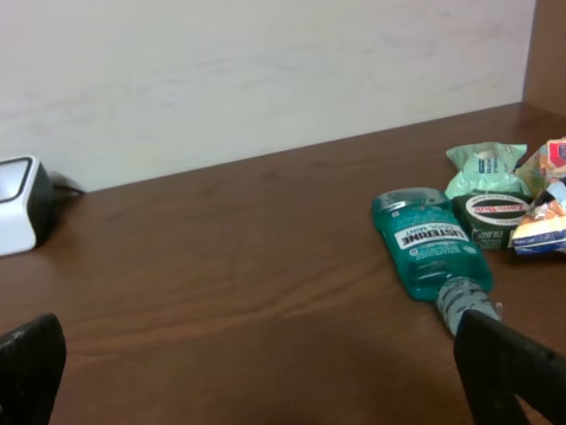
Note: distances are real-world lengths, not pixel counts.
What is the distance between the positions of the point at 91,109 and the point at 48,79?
0.207ft

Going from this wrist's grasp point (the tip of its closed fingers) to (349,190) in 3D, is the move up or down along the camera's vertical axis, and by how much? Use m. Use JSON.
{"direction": "up", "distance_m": 0.062}

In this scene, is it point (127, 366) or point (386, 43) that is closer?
point (127, 366)

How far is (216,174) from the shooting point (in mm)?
580

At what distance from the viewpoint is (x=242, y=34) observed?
1.719 ft

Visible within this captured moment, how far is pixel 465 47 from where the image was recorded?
2.011ft

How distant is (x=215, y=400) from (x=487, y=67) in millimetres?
644

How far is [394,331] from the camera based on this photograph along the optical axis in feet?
0.99

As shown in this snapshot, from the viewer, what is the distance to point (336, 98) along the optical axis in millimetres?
602

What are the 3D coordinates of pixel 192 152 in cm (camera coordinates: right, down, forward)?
(-14.0, -9.2, 58.4)

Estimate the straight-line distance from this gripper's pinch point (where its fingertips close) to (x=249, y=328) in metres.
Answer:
0.23

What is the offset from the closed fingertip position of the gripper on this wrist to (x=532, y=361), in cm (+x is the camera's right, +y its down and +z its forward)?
(5.3, -0.7, -2.0)

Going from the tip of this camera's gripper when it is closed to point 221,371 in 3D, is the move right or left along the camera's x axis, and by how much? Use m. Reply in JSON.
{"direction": "left", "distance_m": 0.039}

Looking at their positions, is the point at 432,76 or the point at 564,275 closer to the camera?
the point at 564,275

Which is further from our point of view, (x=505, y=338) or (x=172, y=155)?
(x=172, y=155)

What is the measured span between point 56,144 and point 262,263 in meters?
0.37

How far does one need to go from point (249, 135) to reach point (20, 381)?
544 mm

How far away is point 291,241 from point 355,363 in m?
0.16

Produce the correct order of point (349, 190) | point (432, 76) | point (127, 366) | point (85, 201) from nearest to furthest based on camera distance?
point (127, 366) → point (349, 190) → point (85, 201) → point (432, 76)

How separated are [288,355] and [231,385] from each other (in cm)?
4.7

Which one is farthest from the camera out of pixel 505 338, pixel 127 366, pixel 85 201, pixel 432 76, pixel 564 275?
pixel 432 76

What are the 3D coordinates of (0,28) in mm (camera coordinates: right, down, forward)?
(-357, -232, 453)

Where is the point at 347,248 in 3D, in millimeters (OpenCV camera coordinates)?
(64, 36, 394)

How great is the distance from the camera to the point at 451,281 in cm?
30.9

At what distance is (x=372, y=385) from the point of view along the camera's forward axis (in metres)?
0.26

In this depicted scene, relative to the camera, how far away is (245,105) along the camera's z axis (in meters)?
0.57

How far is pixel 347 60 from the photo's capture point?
579mm
